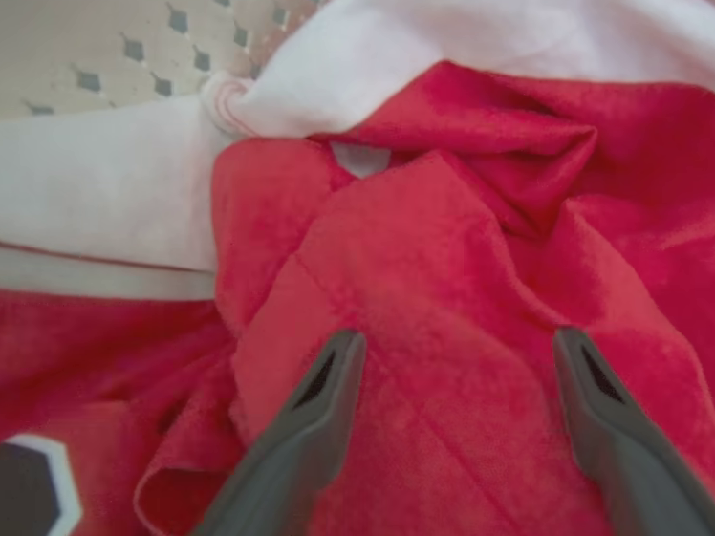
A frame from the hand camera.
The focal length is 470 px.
Judging by eye, point column 211, row 41 is 5.7 in from the camera.
The real-world distance between point column 538, row 180 and point column 196, row 154 is approximately 4.1 in.
The estimated depth of point column 75, row 146 from the camera is 5.5 in.
Taking point column 538, row 180 as the reference, point column 196, row 154 is farther away by 0.9 in.
The distance between the lens and point column 38, row 107 is 5.0 in.
